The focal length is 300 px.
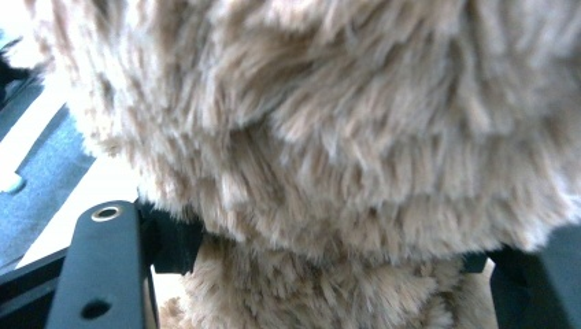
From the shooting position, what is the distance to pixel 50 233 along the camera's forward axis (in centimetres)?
34.8

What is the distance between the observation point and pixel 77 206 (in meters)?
0.359

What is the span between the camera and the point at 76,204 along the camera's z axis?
36.0 centimetres

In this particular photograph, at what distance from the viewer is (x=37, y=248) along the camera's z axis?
342 mm
